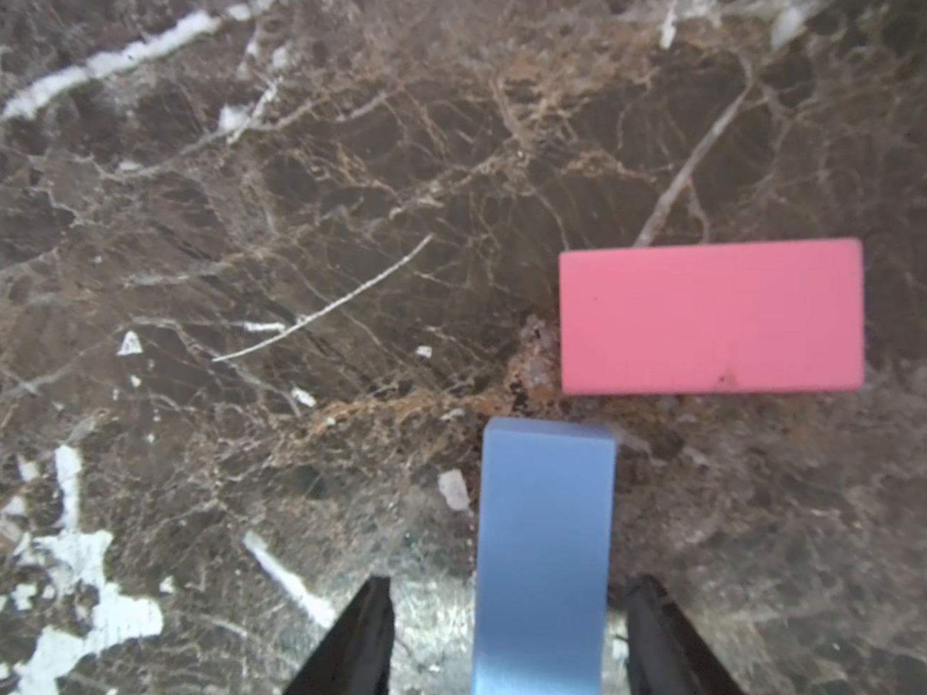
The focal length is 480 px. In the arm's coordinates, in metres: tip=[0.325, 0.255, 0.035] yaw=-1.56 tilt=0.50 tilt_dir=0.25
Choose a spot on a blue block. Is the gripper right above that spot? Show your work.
Blue block: pixel (543, 569)
Spot straight below the gripper: (513, 587)
Gap right in the picture ≈ 0.006 m
Gap up in the picture ≈ 0.003 m
Picture right, in the arm's axes = (cos(yaw), sin(yaw)) = (cos(-1.56), sin(-1.56)) = (0.011, -1.000)
Picture up, in the arm's axes = (-sin(yaw), cos(yaw)) = (1.000, 0.011)
Move = gap right × picture right + gap up × picture up = 0.006 × (0.011, -1.000) + 0.003 × (1.000, 0.011) = (0.003, -0.006) m
Target = tip + move = (0.325, 0.255) + (0.003, -0.006) = (0.328, 0.249) m
Length of the move = √(0.003² + (-0.006)²) = 0.007 m
Lined up (within 0.02 m)? 0.007 < 0.02, so yes
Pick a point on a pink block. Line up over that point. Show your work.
Pink block: pixel (710, 317)
Spot straight below the gripper: (513, 587)
Gap right in the picture ≈ 0.041 m
Gap up in the picture ≈ 0.054 m
Picture right, in the arm's axes = (cos(yaw), sin(yaw)) = (cos(-1.56), sin(-1.56)) = (0.011, -1.000)
Picture up, in the arm's axes = (-sin(yaw), cos(yaw)) = (1.000, 0.011)
Move = gap right × picture right + gap up × picture up = 0.041 × (0.011, -1.000) + 0.054 × (1.000, 0.011) = (0.054, -0.040) m
Target = tip + move = (0.325, 0.255) + (0.054, -0.040) = (0.379, 0.215) m
Length of the move = √(0.054² + (-0.040)²) = 0.067 m
Lined up before moving (within 0.02 m)? 0.067 ≥ 0.02, so no
